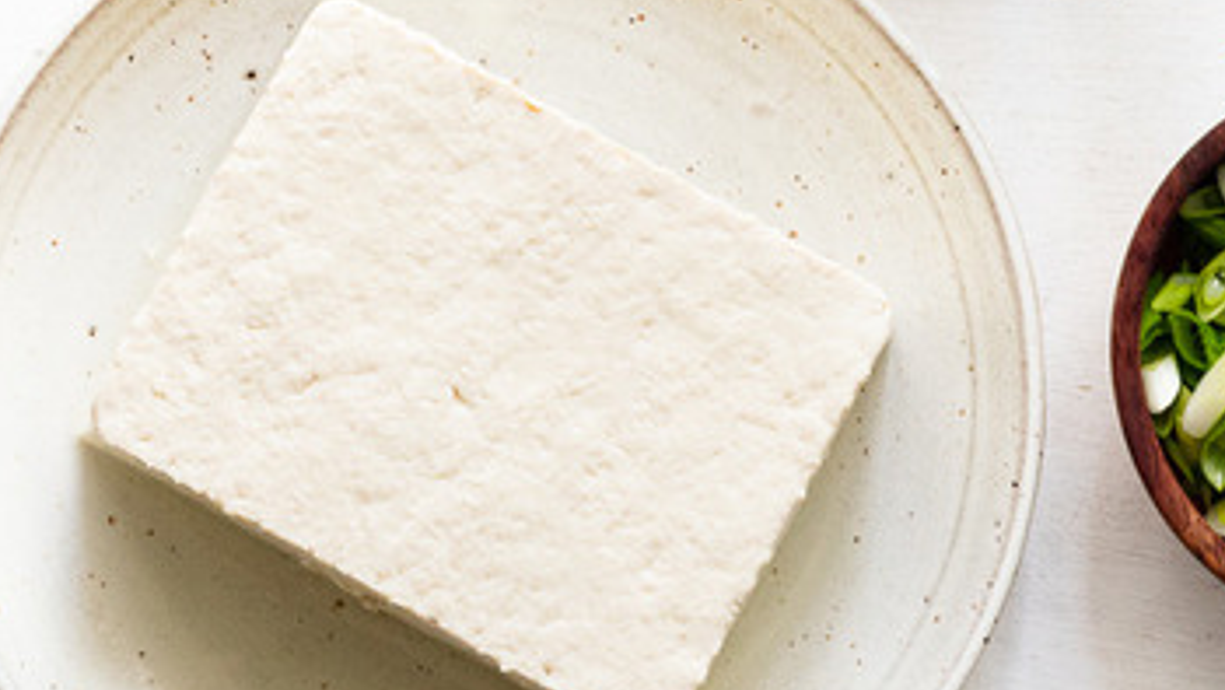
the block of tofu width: 12.5 cm
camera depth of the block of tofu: 46.4 cm
